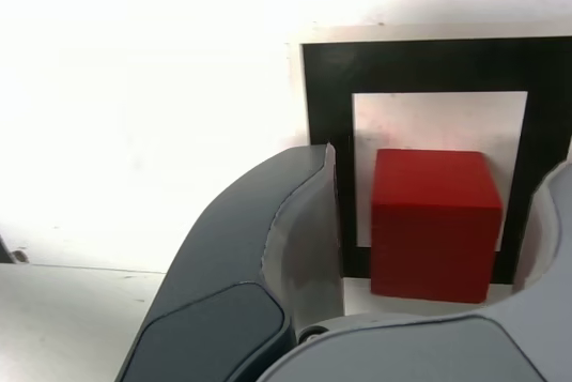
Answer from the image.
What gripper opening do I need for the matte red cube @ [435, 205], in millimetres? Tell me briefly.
The width across the matte red cube @ [435, 205] works out to 38 mm.
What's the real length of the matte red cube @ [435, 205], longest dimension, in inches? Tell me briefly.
The true length of the matte red cube @ [435, 205], not its pixel size, is 2.1 in.
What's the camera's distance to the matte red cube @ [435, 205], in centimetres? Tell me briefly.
Seen from the camera, the matte red cube @ [435, 205] lies at a depth of 12.4 cm.
